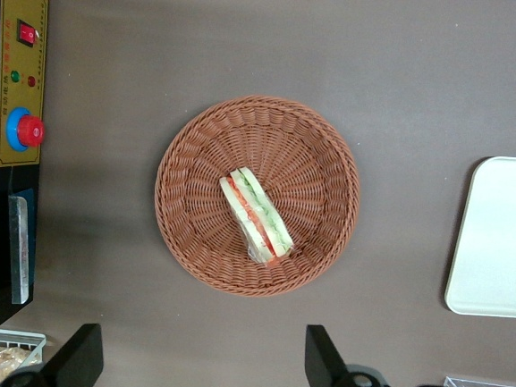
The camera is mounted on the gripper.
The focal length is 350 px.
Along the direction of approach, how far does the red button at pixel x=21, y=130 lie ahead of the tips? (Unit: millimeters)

312mm

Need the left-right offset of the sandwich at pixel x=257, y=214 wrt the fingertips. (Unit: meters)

right by 0.048m

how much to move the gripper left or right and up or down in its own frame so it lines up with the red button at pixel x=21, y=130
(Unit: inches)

left by 10.3in and up by 4.7in

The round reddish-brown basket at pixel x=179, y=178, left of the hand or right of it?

left

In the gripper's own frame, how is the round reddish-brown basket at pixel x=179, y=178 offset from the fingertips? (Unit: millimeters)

left by 66mm, up by 53mm and forward by 379mm

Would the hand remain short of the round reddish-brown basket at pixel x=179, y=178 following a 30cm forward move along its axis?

yes

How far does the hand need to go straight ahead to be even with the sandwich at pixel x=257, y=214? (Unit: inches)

12.4in

